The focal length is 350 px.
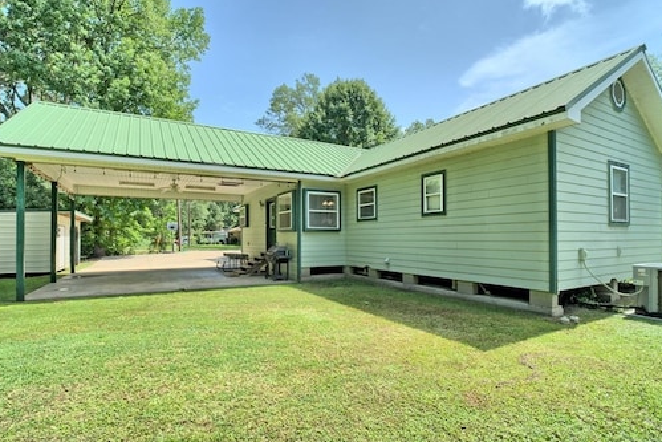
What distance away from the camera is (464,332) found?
186 inches

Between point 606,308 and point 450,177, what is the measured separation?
3.60m

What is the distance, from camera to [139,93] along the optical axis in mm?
17378

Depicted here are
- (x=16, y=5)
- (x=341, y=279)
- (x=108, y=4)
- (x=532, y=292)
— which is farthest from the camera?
(x=108, y=4)

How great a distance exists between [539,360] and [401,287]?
491 cm

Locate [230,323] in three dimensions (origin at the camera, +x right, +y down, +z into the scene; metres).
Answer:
(-1.55, 1.57, 5.20)

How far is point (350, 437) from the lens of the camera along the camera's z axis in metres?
2.27

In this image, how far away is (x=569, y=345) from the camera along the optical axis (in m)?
4.23

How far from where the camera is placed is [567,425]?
2.46 meters

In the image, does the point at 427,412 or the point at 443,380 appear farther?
the point at 443,380

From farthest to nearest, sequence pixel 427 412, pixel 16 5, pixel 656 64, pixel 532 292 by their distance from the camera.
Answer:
pixel 656 64
pixel 16 5
pixel 532 292
pixel 427 412

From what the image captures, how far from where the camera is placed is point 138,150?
306 inches

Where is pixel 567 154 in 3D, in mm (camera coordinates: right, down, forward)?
(3846, -1064, 5907)

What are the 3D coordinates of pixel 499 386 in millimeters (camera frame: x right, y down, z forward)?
(1476, 1468, 3058)

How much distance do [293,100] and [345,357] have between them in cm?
3402

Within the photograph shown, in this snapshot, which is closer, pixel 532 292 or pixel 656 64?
pixel 532 292

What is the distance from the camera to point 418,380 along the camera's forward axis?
3.19 metres

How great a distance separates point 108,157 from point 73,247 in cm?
791

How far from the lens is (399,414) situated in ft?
8.41

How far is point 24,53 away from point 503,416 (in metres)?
20.8

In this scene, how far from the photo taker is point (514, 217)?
617cm

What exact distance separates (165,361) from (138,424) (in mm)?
1260

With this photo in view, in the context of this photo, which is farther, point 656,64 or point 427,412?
point 656,64
